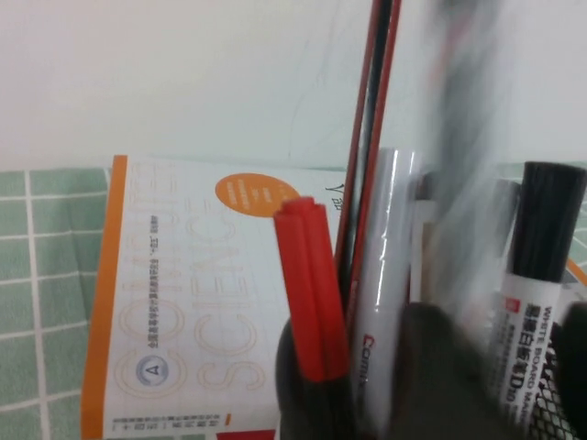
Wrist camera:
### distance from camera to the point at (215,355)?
About 222 millimeters from the camera.

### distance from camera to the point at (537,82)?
About 508 millimeters from the camera.

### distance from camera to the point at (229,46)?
About 377 millimeters from the camera.

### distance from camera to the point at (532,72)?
About 498 millimeters from the camera.

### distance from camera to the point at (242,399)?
About 209 millimeters from the camera.

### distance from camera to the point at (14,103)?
About 346 millimeters from the camera.

